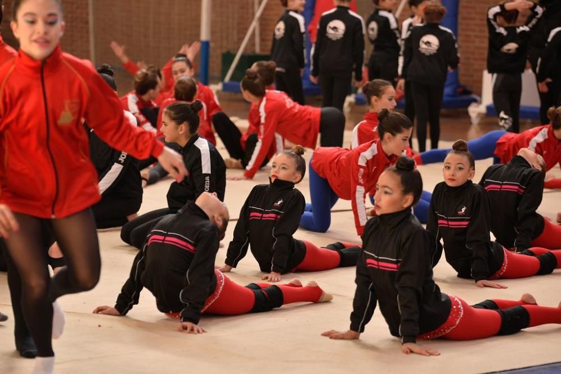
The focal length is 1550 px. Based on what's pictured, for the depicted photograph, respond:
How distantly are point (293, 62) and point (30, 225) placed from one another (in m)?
11.7

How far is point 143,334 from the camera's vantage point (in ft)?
19.9

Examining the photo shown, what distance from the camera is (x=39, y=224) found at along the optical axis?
5023mm

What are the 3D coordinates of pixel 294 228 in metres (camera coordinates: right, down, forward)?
(0.07, 0.21, 7.87)

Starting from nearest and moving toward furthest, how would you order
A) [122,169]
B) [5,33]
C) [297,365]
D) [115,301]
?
1. [297,365]
2. [115,301]
3. [122,169]
4. [5,33]

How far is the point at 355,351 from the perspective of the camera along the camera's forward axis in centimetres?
584

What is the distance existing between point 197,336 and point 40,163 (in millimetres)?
1410

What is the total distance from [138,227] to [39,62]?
393 cm

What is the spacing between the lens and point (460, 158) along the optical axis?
25.2 feet

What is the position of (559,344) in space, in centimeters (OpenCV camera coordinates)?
(111, 63, 616)

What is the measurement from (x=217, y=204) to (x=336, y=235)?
3.39m

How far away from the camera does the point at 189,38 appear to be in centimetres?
2588

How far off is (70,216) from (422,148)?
9618 millimetres

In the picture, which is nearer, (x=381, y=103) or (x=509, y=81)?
(x=381, y=103)

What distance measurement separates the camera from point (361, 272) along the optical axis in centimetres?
600

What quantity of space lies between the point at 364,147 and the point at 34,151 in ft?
14.6

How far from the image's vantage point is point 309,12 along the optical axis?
69.9 feet

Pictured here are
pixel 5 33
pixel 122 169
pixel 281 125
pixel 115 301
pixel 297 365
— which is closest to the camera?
pixel 297 365

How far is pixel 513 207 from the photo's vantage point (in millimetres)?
8673

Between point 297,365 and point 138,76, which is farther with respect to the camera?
point 138,76

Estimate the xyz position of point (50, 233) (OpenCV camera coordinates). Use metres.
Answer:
(-0.77, 0.16, 5.20)

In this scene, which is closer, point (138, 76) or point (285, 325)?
point (285, 325)

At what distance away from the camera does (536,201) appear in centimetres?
857
